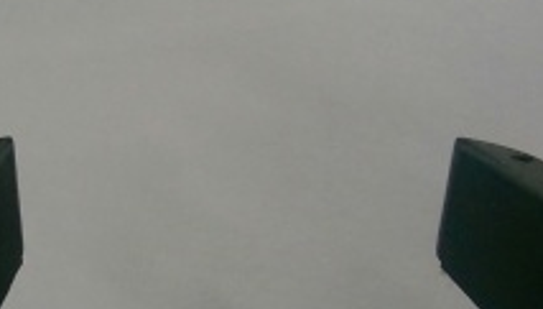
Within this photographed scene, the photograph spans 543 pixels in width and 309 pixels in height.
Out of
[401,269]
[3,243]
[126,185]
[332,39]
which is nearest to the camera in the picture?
[3,243]

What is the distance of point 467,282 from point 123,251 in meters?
0.119

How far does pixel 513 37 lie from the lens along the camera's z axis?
23.0 cm

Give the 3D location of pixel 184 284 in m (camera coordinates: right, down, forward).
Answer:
(-0.028, 0.042, 0.177)

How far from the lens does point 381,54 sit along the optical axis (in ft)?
0.750

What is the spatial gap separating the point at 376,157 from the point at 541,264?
11.9cm

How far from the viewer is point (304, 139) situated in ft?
0.679

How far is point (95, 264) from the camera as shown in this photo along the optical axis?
0.594 ft

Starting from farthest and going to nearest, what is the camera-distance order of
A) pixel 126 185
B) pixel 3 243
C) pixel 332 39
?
1. pixel 332 39
2. pixel 126 185
3. pixel 3 243

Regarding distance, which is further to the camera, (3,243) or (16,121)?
(16,121)

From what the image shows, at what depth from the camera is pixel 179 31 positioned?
242mm

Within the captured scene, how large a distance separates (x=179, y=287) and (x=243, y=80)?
0.089 m

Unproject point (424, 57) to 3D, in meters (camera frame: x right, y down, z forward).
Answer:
(0.058, -0.038, 0.227)

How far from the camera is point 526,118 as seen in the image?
0.209m

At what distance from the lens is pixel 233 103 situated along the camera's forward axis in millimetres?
218

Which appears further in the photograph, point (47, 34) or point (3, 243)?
point (47, 34)

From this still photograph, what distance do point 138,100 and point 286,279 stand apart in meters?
0.095

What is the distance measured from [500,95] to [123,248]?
145 mm

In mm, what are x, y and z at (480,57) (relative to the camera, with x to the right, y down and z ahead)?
(78, -37, 226)

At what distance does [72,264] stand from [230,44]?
11.2cm

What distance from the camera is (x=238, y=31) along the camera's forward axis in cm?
24.0

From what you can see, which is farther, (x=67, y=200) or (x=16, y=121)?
(x=16, y=121)

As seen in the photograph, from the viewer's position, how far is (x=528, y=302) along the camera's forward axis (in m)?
0.086
